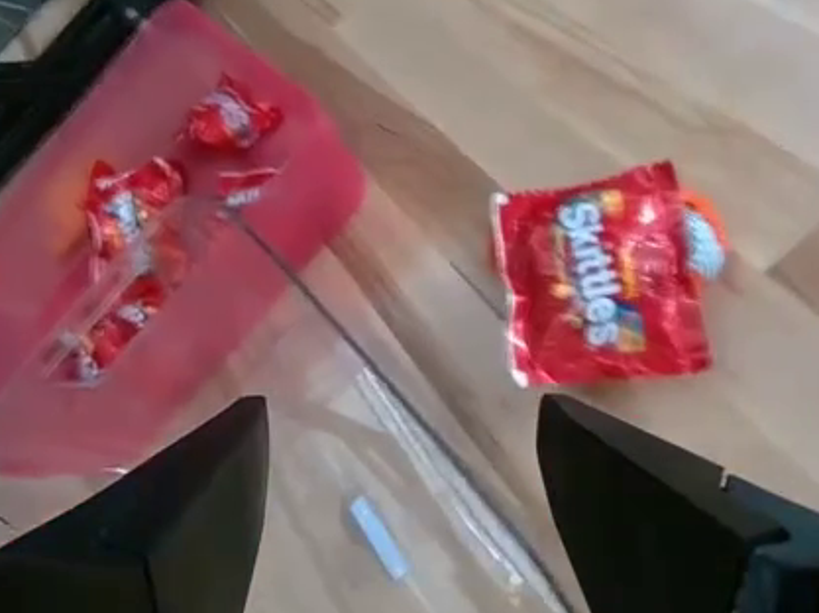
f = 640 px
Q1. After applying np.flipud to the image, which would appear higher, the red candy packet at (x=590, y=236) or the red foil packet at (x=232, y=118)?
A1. the red candy packet

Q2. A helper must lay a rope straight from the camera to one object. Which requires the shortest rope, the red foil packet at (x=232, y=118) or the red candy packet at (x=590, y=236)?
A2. the red candy packet

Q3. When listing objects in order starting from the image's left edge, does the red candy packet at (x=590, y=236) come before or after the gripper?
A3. after

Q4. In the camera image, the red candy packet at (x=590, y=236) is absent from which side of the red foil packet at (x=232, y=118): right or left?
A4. left

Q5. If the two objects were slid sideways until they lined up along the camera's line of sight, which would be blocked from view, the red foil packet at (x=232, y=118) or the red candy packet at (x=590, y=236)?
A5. the red foil packet

